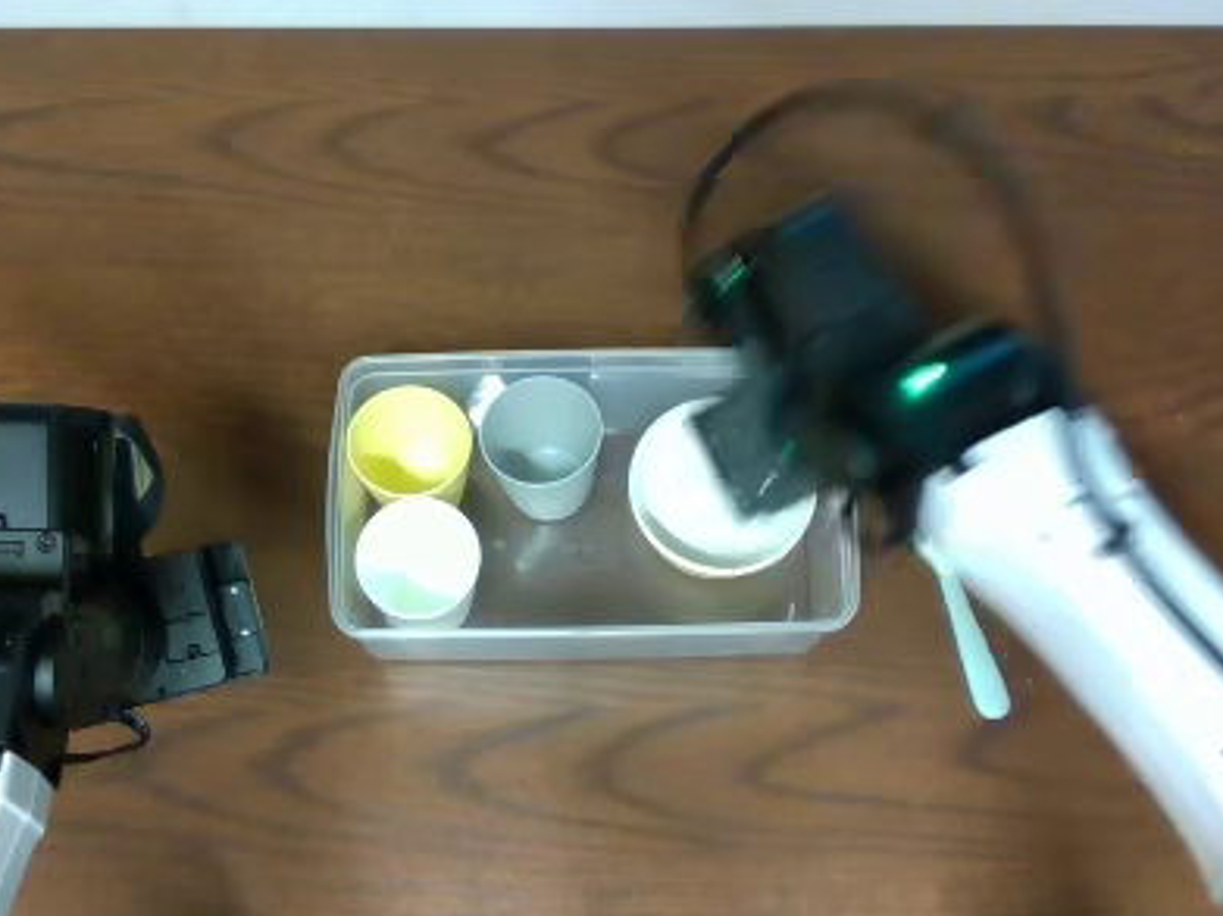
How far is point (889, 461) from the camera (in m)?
0.536
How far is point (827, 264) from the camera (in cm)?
57.9
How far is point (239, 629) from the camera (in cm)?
66.7
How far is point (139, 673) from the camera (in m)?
0.614
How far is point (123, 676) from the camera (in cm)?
59.5
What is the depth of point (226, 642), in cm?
66.8
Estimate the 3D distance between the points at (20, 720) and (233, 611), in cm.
20.8
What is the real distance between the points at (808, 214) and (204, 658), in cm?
32.7
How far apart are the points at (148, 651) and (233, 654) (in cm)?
5.5
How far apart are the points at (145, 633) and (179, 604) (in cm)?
3.4
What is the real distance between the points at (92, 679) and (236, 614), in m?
0.156
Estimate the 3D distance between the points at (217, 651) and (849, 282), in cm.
32.0
